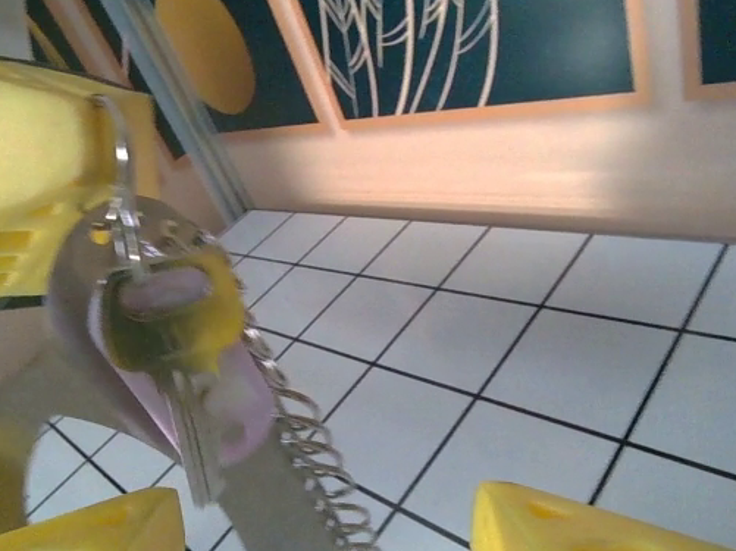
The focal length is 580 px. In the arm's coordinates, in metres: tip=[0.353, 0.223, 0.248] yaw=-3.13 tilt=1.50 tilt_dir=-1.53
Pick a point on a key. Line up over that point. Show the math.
Key: at (171, 300)
Where the gripper would land: below the image
Error right in the image: about -0.016 m
Error up in the image: about 0.025 m
Image right, in the arm's axes = (cos(yaw), sin(yaw)) = (cos(-3.13), sin(-3.13)) = (-1.000, -0.012)
Image up, in the arm's axes = (-sin(yaw), cos(yaw)) = (0.012, -1.000)
Move = error right * image right + error up * image up = -0.016 * (-1.000, -0.012) + 0.025 * (0.012, -1.000) = (0.016, -0.025) m
Goal = tip + move = (0.353, 0.223) + (0.016, -0.025) = (0.369, 0.198) m
Distance to move = sqrt(0.016^2 + (-0.025)^2) = 0.030 m
Lined up before moving (within 0.02 m)? 0.030 >= 0.02, so no
